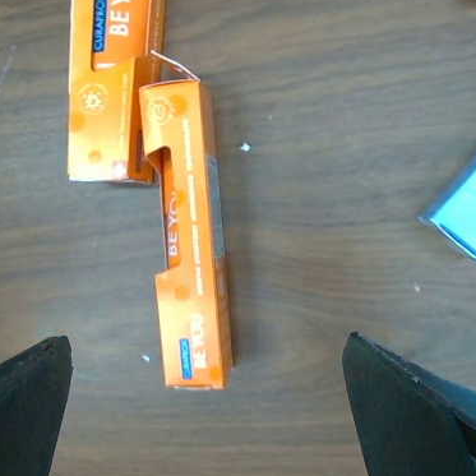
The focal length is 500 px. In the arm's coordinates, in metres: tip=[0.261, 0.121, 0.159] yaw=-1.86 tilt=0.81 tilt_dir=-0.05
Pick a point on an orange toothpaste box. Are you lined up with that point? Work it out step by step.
Orange toothpaste box: at (116, 15)
Going straight down, the gripper lands at: (269, 293)
Offset right in the image: about -0.078 m
Offset up in the image: about 0.147 m
Image right, in the arm's axes = (cos(yaw), sin(yaw)) = (cos(-1.86), sin(-1.86)) = (-0.285, -0.958)
Image up, in the arm's axes = (-sin(yaw), cos(yaw)) = (0.958, -0.285)
Move = offset right * image right + offset up * image up = -0.078 * (-0.285, -0.958) + 0.147 * (0.958, -0.285) = (0.163, 0.033) m
Goal = tip + move = (0.261, 0.121) + (0.163, 0.033) = (0.424, 0.154) m
Distance to move = sqrt(0.163^2 + 0.033^2) = 0.166 m
Lined up (within 0.02 m)? 0.166 >= 0.02, so no
